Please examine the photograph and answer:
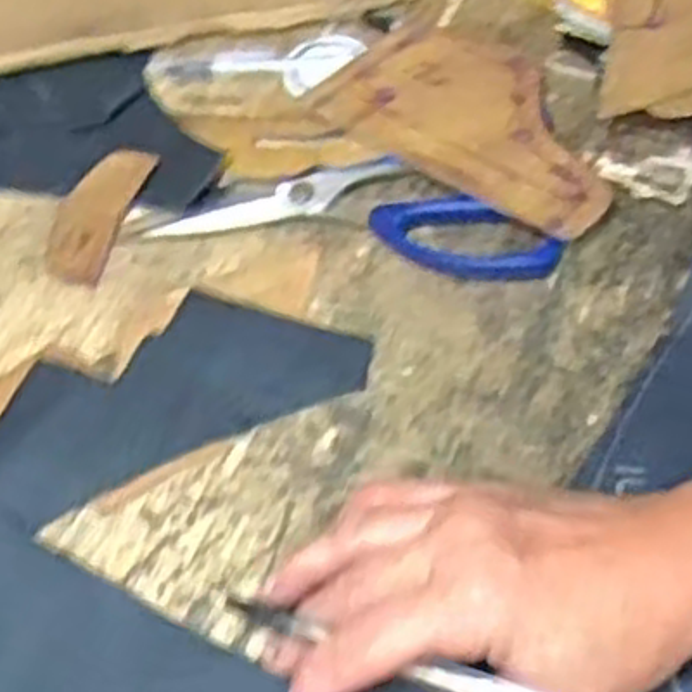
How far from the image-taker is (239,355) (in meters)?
0.456

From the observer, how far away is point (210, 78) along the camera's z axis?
53.8cm

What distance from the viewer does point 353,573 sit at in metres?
0.366

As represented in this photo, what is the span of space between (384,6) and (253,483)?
249 millimetres

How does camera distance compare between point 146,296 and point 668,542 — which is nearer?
point 668,542

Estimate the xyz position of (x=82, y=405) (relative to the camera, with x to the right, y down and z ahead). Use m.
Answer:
(-0.101, 0.023, 0.454)

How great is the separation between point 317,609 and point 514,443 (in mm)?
98

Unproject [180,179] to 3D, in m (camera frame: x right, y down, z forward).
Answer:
(-0.071, -0.072, 0.503)

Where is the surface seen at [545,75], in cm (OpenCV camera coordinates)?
(9.0, -12.2, 51.3)

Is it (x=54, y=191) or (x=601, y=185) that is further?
(x=54, y=191)

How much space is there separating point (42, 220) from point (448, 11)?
0.214 m

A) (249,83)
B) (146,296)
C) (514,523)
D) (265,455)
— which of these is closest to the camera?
(514,523)

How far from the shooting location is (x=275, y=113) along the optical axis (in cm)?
51.5

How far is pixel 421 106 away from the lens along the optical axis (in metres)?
0.496

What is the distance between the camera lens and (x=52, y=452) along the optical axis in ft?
1.456

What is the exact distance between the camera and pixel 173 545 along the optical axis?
0.417 metres

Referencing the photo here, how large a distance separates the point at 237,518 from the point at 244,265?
4.47 inches

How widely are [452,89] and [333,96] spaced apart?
0.173ft

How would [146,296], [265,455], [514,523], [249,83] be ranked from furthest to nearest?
[249,83], [146,296], [265,455], [514,523]

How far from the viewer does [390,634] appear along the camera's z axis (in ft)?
1.107

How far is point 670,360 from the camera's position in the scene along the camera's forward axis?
42.5 cm

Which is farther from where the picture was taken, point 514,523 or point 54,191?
point 54,191

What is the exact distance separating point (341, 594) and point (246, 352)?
4.87 inches
